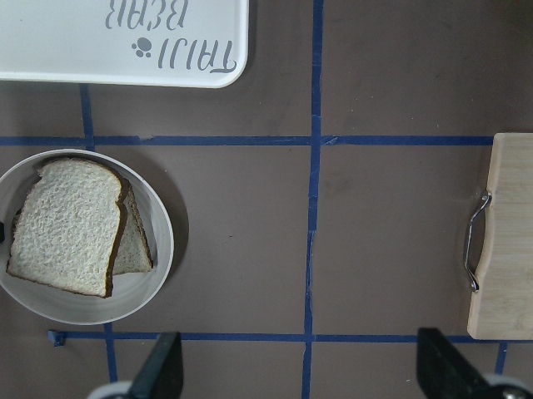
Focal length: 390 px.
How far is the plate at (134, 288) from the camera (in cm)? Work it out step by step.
Actual size ≈ 18.4 cm
Edge pixels: (6, 237), (172, 237)
Apparent size = 172 − 6 = 166 px
Distance = focal length × actual size / apparent size = 390 × 18.4 / 166 = 43.2 cm
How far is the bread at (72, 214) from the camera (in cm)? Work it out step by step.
Actual size ≈ 13.8 cm
Edge pixels: (57, 287), (85, 159)
Apparent size = √((85 − 57)² + (287 − 159)²) = 131 px
Distance = focal length × actual size / apparent size = 390 × 13.8 / 131 = 41.1 cm
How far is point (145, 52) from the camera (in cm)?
39.6
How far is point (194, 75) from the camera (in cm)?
40.0
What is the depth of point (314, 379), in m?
0.485
